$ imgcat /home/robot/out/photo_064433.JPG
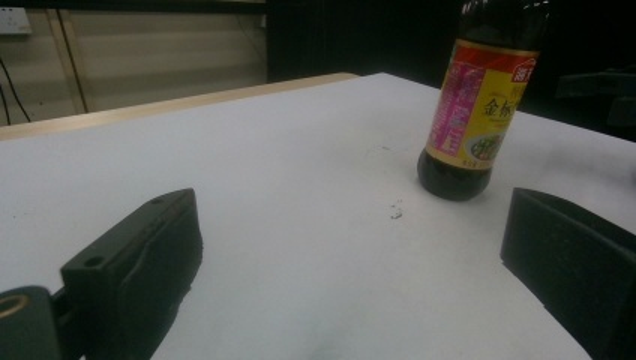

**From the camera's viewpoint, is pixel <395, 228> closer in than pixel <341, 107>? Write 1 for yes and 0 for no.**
1

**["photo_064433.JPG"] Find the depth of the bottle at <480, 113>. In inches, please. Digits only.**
10.0

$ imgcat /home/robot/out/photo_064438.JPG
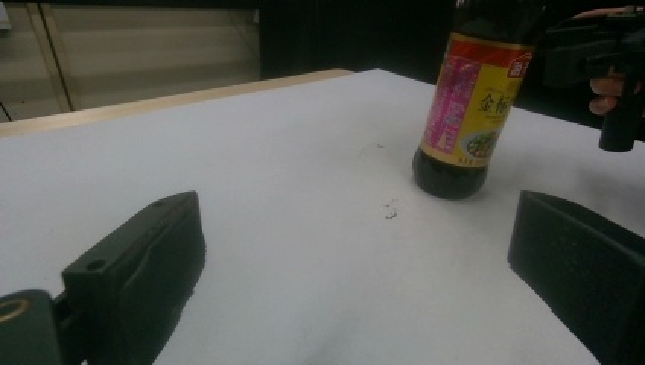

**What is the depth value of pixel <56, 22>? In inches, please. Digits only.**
44.4

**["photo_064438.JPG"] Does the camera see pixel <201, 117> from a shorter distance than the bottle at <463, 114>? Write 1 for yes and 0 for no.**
0

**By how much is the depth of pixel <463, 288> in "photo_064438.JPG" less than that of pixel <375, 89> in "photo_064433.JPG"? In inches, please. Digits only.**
14.3

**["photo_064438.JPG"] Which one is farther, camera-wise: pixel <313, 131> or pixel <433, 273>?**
pixel <313, 131>

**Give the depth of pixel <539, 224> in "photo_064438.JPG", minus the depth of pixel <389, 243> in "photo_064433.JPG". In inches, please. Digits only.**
-6.3

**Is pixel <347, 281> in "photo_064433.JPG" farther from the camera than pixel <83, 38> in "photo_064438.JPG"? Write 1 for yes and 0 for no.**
0

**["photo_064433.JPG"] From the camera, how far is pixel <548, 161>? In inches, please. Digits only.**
15.5

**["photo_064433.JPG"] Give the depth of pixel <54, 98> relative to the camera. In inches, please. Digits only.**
47.9

